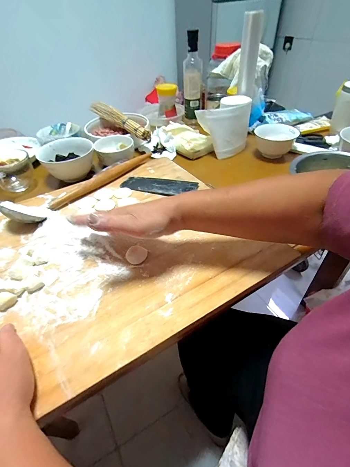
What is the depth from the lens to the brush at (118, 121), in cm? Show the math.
Opposite edges: (91, 104), (150, 137)
Actual size across the line of sight ≈ 22.1 cm
Size in the image = √((150 − 91)² + (137 − 104)²) = 68 px
Focal length ≈ 250 px
Distance = focal length × actual size / size in the image = 250 × 22.1 / 68 = 81.2 cm
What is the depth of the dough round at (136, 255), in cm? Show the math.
Opposite edges: (125, 254), (148, 254)
Actual size across the line of sight ≈ 3.8 cm
Size in the image = 148 − 125 = 23 px
Distance = focal length × actual size / size in the image = 250 × 3.8 / 23 = 41.3 cm
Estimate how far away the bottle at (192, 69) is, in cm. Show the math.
Opposite edges: (192, 29), (192, 121)
Actual size across the line of sight ≈ 28.7 cm
Size in the image = 121 − 29 = 92 px
Distance = focal length × actual size / size in the image = 250 × 28.7 / 92 = 78.0 cm
